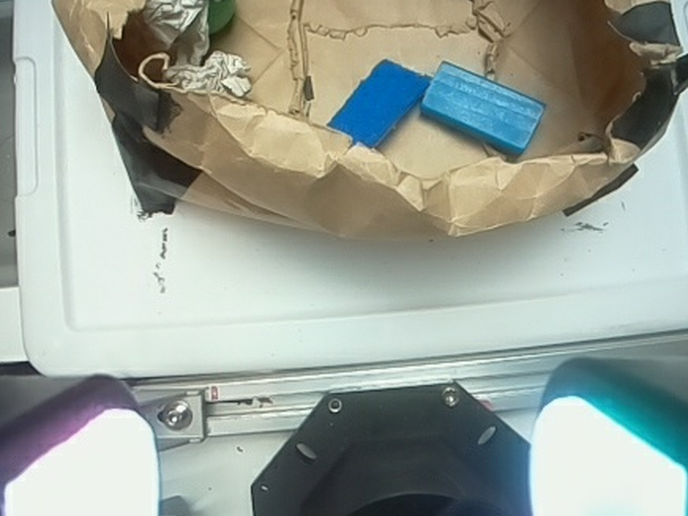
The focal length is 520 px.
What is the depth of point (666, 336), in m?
0.282
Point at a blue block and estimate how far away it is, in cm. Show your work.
Position in the image: (477, 106)
Edges: (431, 85), (534, 132)
Span in the image = √((534 - 431)² + (132 - 85)²) = 113 px
Actual span ≈ 6.1 cm
Depth = focal length × actual span / span in the image = 520 × 6.1 / 113 = 28.1 cm
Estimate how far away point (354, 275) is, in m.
0.290
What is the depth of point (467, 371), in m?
0.283
